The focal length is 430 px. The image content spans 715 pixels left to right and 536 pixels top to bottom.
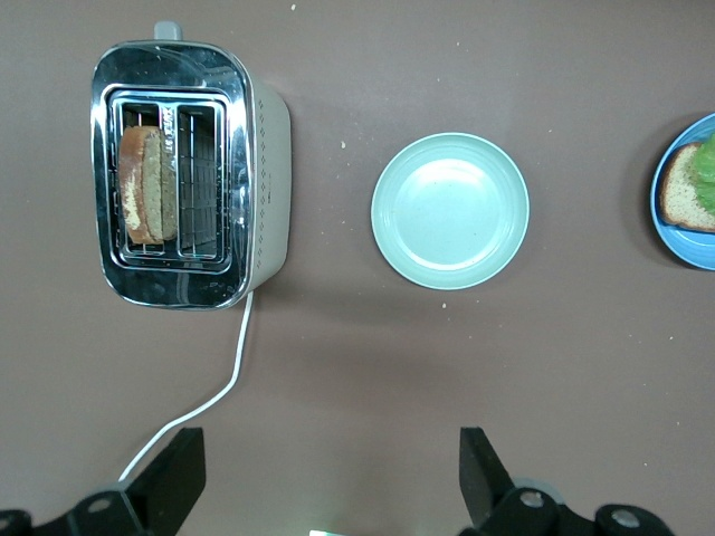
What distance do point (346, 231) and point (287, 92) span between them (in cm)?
19.5

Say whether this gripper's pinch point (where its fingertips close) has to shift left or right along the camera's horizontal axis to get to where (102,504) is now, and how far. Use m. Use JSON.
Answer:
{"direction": "left", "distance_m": 0.051}

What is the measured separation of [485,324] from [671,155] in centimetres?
31.3

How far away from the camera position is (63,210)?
23.59 inches

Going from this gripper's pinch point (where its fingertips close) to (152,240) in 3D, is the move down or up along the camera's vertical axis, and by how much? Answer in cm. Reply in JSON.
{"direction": "up", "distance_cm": 9.1}

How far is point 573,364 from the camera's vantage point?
601 millimetres

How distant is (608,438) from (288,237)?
0.539m

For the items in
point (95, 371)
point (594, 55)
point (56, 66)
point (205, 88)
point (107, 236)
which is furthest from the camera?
point (95, 371)

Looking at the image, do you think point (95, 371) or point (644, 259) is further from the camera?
point (95, 371)

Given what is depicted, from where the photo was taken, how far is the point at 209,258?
1.366 feet

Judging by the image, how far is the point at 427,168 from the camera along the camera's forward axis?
554 mm

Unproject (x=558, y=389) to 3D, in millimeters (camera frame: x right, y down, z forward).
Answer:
(279, 165, 609)

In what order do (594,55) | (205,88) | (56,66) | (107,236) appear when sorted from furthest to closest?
(56,66), (594,55), (107,236), (205,88)

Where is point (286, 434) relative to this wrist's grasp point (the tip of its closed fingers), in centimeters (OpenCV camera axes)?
(-10.1, 18.0, 48.1)

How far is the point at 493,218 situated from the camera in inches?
22.10

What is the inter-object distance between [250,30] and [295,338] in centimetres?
40.9

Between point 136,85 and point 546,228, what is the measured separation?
495 mm

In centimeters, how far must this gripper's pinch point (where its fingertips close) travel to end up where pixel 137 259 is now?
33.1

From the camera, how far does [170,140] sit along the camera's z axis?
1.290ft

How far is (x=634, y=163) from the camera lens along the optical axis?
0.548 m

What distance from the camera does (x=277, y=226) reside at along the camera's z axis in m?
0.509

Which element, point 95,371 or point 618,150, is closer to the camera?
point 618,150

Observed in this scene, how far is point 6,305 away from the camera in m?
0.631

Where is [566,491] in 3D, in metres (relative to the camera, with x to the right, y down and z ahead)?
(0.306, 0.326, 0.638)

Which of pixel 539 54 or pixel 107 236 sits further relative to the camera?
pixel 539 54

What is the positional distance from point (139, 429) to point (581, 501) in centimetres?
67.7

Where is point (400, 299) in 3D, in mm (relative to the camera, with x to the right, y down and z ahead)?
(54, 37, 597)
